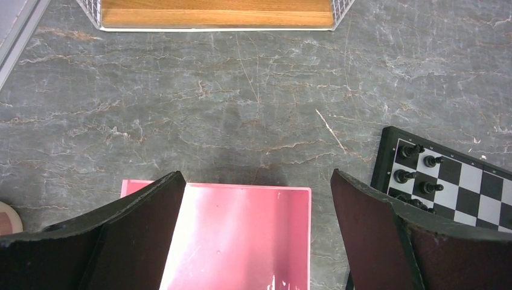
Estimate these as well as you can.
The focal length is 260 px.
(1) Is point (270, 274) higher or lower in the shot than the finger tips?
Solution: Lower
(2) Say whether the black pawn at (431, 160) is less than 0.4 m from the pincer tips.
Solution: Yes
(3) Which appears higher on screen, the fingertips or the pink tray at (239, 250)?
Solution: The fingertips
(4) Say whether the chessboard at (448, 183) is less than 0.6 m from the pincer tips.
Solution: Yes
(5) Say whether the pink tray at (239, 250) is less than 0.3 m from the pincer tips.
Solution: Yes
